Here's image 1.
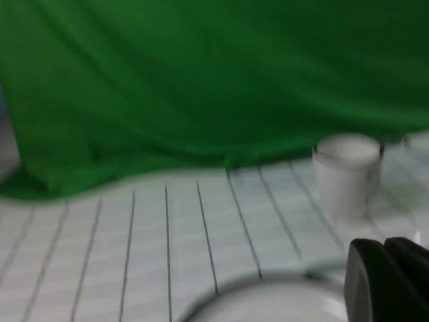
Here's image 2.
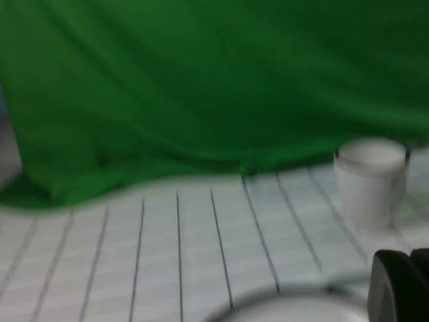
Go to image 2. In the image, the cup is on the right.
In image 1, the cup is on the right.
